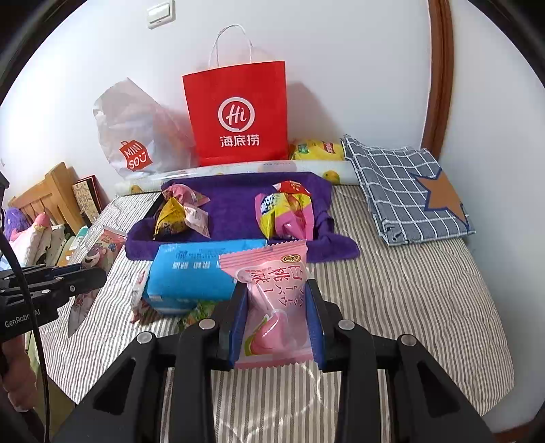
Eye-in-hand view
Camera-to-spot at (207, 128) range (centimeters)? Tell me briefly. The spot at (207, 128) sits 43.2 centimeters from the camera.
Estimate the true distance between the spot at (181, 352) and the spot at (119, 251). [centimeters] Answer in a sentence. From the spot at (181, 352) to the spot at (119, 251) it is 14.8 centimeters.
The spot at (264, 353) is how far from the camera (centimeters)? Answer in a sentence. The distance from the camera to the spot at (264, 353) is 8.5 centimeters.
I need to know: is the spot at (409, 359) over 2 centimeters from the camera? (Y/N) Y
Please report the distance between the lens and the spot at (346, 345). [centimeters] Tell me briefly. The depth of the spot at (346, 345) is 6.6 centimeters.
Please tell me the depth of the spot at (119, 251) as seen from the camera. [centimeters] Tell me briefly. The spot at (119, 251) sits 15.1 centimeters from the camera.
